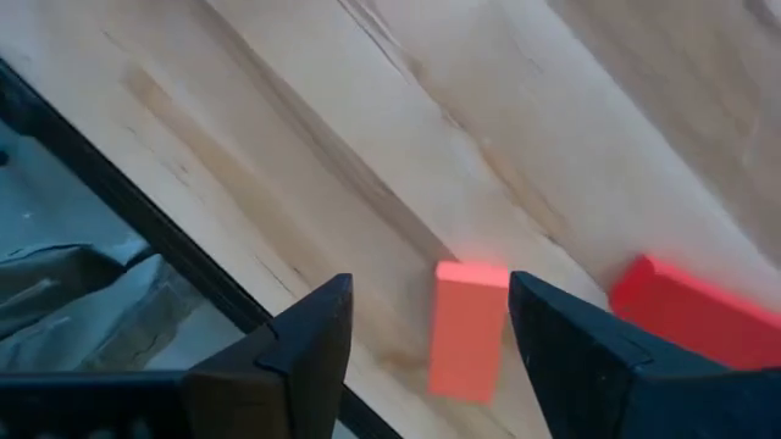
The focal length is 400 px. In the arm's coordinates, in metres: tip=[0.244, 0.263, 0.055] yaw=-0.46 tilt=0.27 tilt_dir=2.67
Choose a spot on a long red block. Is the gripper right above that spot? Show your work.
Long red block: pixel (472, 285)
Where the gripper would land: (463, 214)
Gap right in the picture: about 0.008 m
Gap up in the picture: about -0.026 m
Picture right, in the arm's axes = (cos(yaw), sin(yaw)) = (cos(-0.46), sin(-0.46)) = (0.896, -0.444)
Picture up, in the arm's axes = (-sin(yaw), cos(yaw)) = (0.444, 0.896)
Move = gap right * picture right + gap up * picture up = 0.008 * (0.896, -0.444) + (-0.026) * (0.444, 0.896) = (-0.004, -0.027) m
Goal = tip + move = (0.244, 0.263) + (-0.004, -0.027) = (0.240, 0.236) m
Distance to move = sqrt((-0.004)^2 + (-0.027)^2) = 0.027 m
Lined up (within 0.02 m)? 0.027 >= 0.02, so no
